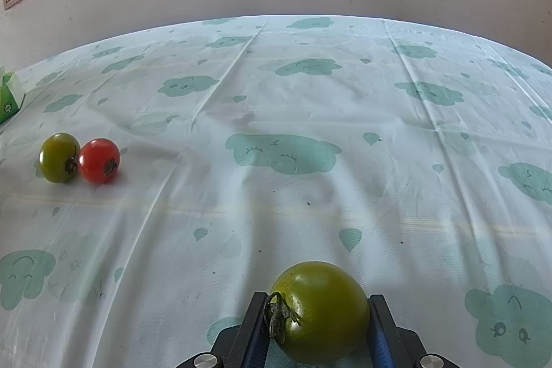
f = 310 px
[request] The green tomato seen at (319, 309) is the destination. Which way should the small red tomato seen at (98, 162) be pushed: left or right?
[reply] right
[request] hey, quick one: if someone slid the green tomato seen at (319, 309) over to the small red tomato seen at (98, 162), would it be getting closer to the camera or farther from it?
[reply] farther
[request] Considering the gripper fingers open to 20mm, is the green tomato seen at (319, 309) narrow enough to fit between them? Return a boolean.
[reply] false
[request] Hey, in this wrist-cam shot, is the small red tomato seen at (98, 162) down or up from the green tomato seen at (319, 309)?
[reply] up
